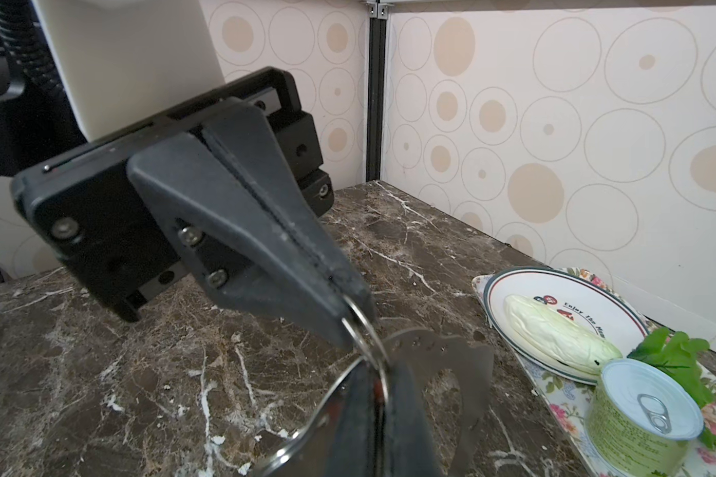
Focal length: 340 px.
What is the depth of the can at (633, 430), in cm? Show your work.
Physical size ≈ 9.3 cm
Endpoints: (612, 465), (667, 375)
Size in pixels = sqrt((667 - 612)^2 + (465 - 375)^2) = 105 px
Distance from the camera = focal length * physical size / size in pixels = 340 * 9.3 / 105 = 30.1 cm
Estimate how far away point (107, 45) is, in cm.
10.0
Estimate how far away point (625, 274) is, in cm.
54.4
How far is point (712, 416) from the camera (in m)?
0.361
